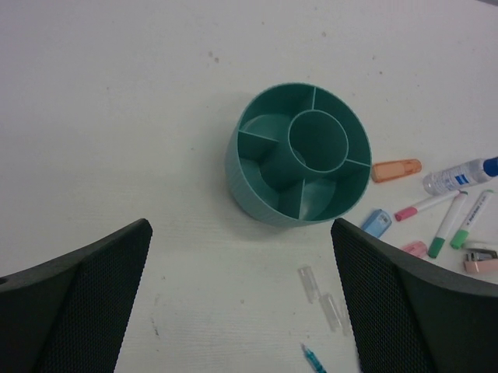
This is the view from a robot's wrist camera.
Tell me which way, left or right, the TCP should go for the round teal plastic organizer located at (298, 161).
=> right
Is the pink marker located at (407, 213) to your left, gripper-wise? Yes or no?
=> no
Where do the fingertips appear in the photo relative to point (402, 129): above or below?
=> below
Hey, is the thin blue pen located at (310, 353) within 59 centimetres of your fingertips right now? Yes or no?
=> yes
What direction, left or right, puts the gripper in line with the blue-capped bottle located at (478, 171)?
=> right
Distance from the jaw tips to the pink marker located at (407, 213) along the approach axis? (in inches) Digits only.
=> 6.8
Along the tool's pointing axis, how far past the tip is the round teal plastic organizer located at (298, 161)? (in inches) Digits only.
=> 4.6
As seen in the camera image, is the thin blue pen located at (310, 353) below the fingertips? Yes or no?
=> yes
